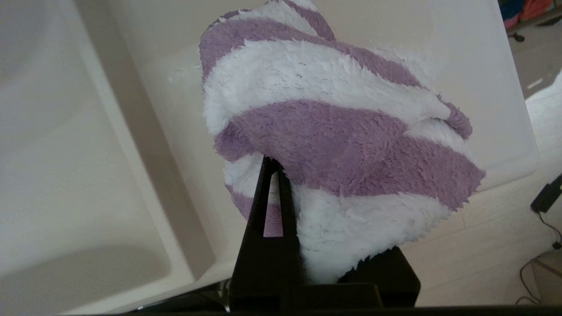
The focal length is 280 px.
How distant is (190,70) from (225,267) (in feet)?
0.719

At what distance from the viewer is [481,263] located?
1105 mm

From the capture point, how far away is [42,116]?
0.347 metres

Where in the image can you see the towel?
[333, 145]

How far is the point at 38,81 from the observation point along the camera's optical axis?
0.310 metres

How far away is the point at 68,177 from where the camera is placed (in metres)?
0.363

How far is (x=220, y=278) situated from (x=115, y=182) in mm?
173

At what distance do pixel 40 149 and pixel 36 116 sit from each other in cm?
4.5

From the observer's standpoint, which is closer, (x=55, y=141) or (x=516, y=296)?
(x=55, y=141)

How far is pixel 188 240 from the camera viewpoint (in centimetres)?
29.6

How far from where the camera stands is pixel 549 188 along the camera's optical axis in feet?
3.382

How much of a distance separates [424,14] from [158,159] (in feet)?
1.000

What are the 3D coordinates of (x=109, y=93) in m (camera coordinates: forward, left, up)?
(0.258, 0.158, 0.060)

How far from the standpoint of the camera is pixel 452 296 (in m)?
1.141

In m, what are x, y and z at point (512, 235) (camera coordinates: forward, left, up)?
(1.077, -0.889, -0.296)

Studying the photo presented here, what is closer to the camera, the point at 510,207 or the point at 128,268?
the point at 128,268

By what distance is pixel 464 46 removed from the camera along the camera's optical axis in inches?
11.00
